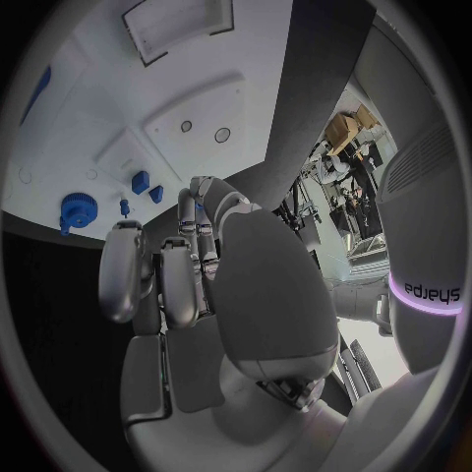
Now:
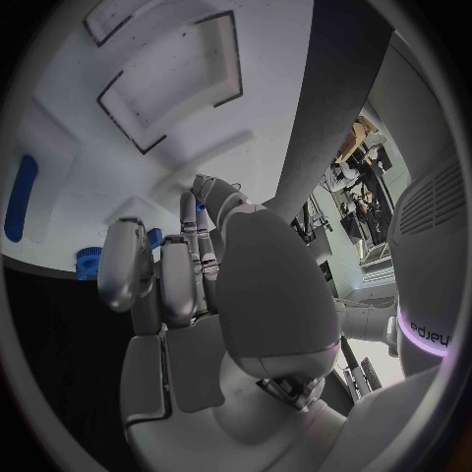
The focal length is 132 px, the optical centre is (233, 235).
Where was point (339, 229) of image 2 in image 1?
[328, 222]
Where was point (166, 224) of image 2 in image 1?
[154, 169]
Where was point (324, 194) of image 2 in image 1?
[314, 185]
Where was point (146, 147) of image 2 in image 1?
[148, 60]
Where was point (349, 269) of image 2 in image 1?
[337, 262]
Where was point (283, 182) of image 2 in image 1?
[273, 146]
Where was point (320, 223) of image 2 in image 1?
[309, 213]
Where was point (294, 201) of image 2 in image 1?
[283, 173]
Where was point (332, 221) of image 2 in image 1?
[322, 213]
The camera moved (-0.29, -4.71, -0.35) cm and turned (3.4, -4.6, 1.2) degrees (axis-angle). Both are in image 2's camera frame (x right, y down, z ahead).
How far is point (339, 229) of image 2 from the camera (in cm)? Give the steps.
Match in image 1: (328, 222)
Lens distortion: too large to triangulate
Depth ≈ 274.6 cm
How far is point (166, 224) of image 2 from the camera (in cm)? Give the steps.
Match in image 1: (154, 169)
Lens distortion: too large to triangulate
Depth ≈ 16.3 cm
